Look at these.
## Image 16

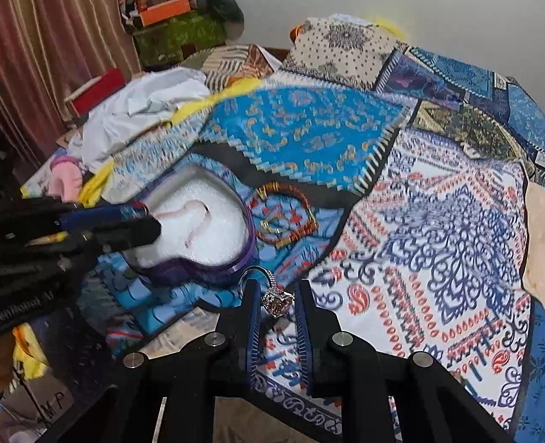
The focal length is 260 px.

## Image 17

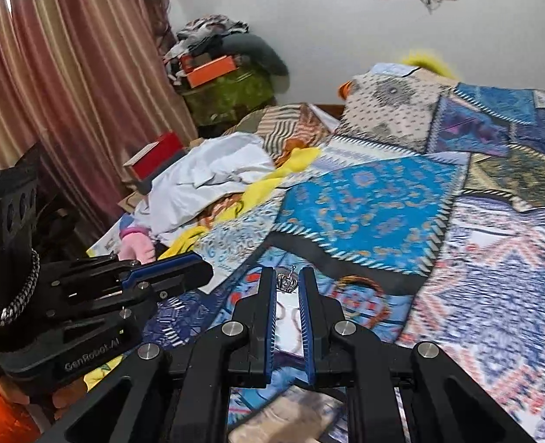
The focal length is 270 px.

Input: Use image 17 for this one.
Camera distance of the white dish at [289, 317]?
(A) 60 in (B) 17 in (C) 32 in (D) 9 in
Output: (D)
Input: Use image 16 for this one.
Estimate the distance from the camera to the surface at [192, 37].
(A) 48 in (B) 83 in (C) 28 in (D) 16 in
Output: (A)
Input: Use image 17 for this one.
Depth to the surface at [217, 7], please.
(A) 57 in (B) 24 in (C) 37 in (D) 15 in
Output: (A)
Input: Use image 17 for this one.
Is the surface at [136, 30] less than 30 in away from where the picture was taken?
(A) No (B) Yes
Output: (A)
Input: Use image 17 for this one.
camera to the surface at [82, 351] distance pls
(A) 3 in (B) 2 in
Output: (A)
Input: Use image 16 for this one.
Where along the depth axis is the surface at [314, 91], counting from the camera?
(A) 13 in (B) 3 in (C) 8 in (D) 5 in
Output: (A)
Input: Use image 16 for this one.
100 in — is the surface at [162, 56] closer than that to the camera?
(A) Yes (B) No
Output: (A)
